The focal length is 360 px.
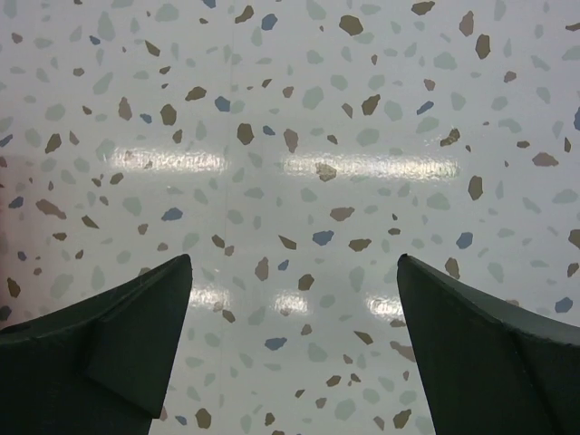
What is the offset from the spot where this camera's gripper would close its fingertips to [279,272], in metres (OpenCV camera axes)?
(-0.014, 0.025, 0.164)

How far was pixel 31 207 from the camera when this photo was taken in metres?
0.324

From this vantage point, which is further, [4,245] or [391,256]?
[4,245]

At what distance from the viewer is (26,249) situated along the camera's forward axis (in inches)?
12.83

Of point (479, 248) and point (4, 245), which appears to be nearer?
point (479, 248)

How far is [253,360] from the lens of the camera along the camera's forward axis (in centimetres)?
31.7

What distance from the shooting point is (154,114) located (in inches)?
12.42

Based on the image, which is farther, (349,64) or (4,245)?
(4,245)

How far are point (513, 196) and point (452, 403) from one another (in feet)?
0.838

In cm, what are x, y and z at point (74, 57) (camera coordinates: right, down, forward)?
(-20.1, -15.0, 31.8)

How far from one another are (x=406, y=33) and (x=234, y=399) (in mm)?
354

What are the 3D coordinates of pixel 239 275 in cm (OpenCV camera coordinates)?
(-5.1, 4.7, 31.5)

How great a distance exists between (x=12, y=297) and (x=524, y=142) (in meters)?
0.478

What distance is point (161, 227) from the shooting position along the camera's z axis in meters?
0.318

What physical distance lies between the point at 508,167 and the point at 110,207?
0.351 m

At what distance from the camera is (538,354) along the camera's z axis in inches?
2.50

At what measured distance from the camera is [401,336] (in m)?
0.308

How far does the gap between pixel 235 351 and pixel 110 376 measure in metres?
0.245

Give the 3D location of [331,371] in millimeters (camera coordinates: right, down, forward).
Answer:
(30, 130, 313)

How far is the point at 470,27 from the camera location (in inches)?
11.71

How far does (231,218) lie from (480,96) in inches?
9.34

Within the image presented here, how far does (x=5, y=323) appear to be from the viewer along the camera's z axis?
32.9 cm

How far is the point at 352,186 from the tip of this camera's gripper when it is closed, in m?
0.173

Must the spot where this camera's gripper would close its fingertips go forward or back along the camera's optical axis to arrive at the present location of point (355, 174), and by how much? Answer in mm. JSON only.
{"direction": "forward", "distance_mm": 157}

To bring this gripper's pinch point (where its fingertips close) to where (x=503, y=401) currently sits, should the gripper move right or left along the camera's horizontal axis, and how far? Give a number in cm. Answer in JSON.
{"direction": "right", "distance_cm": 4.5}
